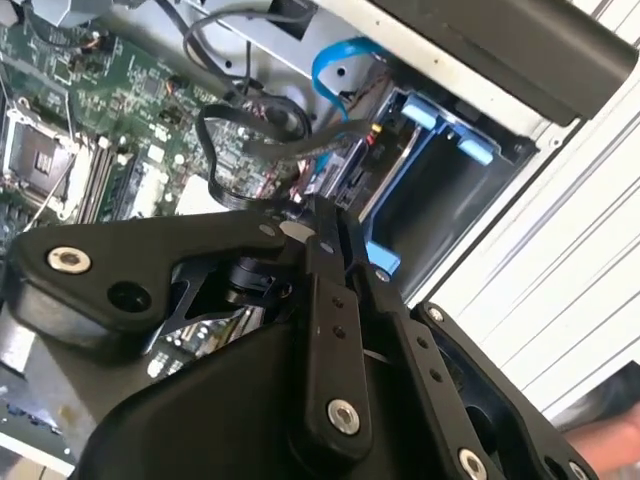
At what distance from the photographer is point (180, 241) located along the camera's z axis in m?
0.091

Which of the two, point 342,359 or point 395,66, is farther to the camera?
point 395,66

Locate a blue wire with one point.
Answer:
(333, 53)

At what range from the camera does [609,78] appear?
0.153 m

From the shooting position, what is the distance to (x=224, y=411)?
6.4 centimetres

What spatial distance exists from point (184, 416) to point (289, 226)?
76 millimetres

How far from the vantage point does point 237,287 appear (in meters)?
0.107

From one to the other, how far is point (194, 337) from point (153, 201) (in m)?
0.156

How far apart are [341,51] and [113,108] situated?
26.3 centimetres

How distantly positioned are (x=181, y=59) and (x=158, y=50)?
2.1cm

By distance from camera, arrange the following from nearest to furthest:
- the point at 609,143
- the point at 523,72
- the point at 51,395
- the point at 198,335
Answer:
the point at 51,395 < the point at 523,72 < the point at 609,143 < the point at 198,335

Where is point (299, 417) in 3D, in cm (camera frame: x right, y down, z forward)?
(-0.3, 2.9, 6.4)

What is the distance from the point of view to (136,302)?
73 mm

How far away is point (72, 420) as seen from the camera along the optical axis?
0.062 metres

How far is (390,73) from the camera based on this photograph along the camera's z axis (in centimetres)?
18.7

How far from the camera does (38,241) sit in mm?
70

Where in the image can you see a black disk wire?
(250, 126)

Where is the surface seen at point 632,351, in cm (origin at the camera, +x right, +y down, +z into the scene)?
(31.6, 11.4, 39.5)

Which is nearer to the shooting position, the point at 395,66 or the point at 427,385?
the point at 427,385
